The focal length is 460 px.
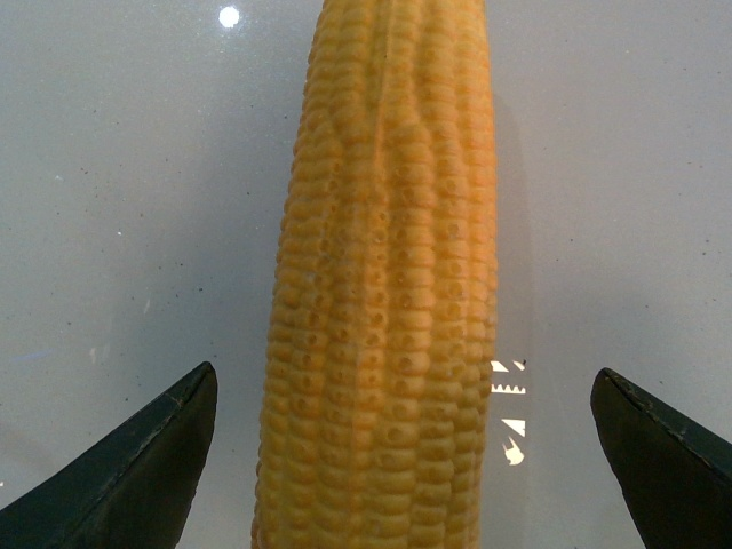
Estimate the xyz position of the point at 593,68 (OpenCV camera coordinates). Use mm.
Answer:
(64, -60, 127)

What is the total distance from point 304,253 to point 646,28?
11.8 cm

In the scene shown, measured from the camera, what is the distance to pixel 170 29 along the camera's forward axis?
140 millimetres

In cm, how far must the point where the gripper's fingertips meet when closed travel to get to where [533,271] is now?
5.3

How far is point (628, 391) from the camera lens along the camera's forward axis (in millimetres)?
89

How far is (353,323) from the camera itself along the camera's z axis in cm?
8.0

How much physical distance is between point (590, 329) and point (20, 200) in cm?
17.7

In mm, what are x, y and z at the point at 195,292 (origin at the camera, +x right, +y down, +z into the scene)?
(-52, 4, 137)

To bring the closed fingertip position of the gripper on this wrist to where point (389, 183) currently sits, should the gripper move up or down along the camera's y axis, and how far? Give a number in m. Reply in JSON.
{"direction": "up", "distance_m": 0.040}

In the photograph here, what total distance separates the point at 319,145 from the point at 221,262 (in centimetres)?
6.3

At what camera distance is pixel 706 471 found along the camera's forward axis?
2.80 inches

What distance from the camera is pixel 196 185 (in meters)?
0.14

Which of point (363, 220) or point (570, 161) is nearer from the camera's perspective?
point (363, 220)

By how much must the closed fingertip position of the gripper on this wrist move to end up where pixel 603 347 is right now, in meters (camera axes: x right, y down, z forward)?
(0.057, -0.004, 0.024)

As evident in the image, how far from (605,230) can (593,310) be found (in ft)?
0.07

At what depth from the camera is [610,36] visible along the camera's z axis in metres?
0.13

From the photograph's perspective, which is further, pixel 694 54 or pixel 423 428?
pixel 694 54

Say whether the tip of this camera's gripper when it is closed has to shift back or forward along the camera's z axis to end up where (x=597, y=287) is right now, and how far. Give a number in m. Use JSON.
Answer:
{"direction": "forward", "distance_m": 0.025}

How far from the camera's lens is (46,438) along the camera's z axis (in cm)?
14.0

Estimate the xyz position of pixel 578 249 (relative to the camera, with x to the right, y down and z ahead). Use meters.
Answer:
(0.059, -0.008, 0.126)

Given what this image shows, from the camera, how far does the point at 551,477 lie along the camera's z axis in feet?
0.41

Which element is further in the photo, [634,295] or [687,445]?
[634,295]

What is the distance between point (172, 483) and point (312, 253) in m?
0.05

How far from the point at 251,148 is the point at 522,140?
79mm

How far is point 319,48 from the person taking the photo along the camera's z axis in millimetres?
94
